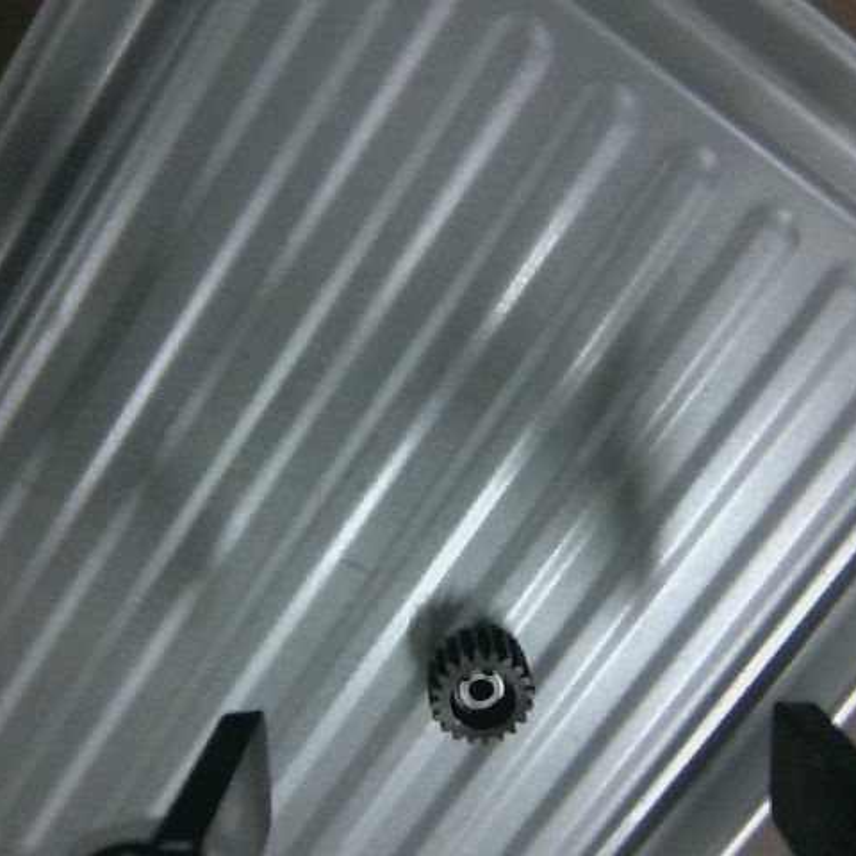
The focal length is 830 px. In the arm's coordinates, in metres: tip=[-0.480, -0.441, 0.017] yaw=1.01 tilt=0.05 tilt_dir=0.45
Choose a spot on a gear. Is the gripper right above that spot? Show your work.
Gear: at (482, 687)
Spot straight below the gripper: (509, 706)
Gap right in the picture ≈ -0.005 m
Gap up in the picture ≈ 0.003 m
Picture right, in the arm's axes = (cos(yaw), sin(yaw)) = (cos(1.01), sin(1.01)) = (0.532, 0.847)
Picture up, in the arm's axes = (-sin(yaw), cos(yaw)) = (-0.847, 0.532)
Move = gap right × picture right + gap up × picture up = -0.005 × (0.532, 0.847) + 0.003 × (-0.847, 0.532) = (-0.005, -0.003) m
Target = tip + move = (-0.480, -0.441) + (-0.005, -0.003) = (-0.485, -0.444) m
Length of the move = √((-0.005)² + (-0.003)²) = 0.006 m
Lined up (within 0.02 m)? 0.006 < 0.02, so yes
